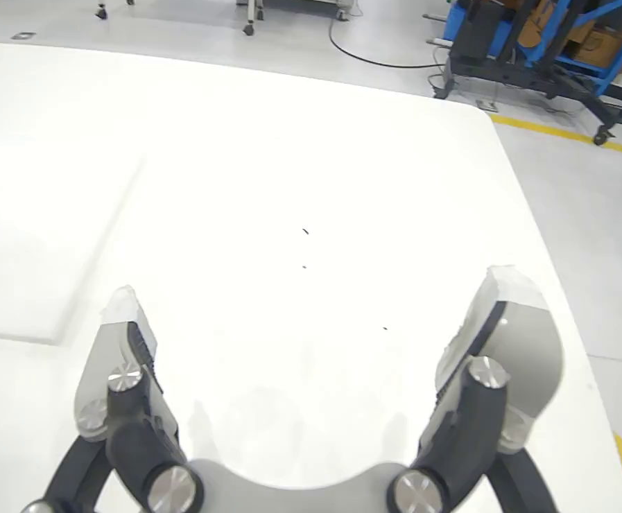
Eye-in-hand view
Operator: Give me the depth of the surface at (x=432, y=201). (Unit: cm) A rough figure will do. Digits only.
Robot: 32
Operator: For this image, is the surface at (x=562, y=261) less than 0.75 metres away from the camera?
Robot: nope
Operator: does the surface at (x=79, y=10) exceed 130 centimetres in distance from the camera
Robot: yep
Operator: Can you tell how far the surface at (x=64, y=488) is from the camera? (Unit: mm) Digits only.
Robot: 66
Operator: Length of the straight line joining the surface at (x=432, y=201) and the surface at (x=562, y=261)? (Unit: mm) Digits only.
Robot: 1227
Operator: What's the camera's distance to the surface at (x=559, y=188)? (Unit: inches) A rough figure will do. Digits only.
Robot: 61
